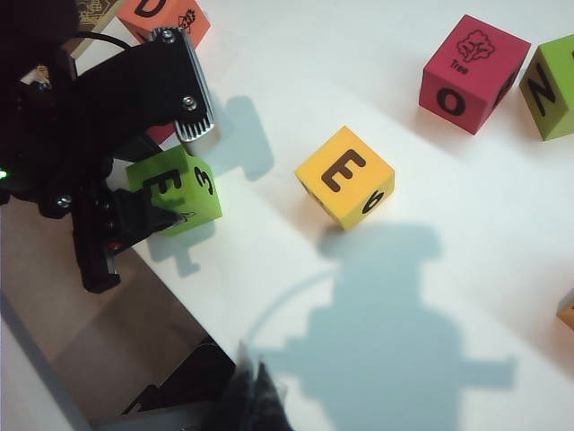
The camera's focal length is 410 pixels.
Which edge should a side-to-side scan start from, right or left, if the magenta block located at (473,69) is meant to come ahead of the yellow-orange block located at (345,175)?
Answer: right
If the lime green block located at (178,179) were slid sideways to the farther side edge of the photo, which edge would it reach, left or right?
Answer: right
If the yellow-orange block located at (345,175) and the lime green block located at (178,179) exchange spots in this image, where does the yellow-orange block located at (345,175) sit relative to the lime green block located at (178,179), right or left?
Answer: left
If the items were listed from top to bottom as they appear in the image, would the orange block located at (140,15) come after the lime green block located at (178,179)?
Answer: no
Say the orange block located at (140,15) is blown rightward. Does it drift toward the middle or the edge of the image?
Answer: the middle
